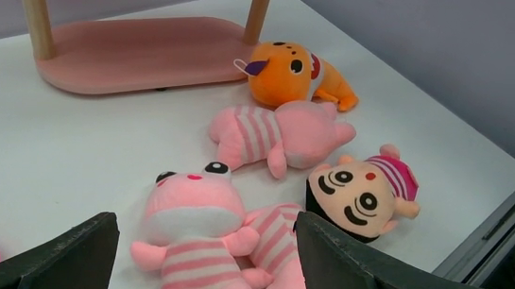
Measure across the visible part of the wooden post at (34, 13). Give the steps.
Real size: about 3.1 cm
Endpoints: (25, 15), (48, 11)
Apparent size = sqrt((48 - 25)^2 + (15 - 11)^2) = 23 px
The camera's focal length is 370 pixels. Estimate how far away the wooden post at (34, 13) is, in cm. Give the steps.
Depth = focal length * real size / apparent size = 370 * 3.1 / 23 = 49.9 cm
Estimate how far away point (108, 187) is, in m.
0.481
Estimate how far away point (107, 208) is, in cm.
46.2
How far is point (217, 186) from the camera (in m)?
0.407
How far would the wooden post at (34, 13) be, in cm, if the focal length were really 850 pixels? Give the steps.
Depth = focal length * real size / apparent size = 850 * 3.1 / 23 = 114.6 cm
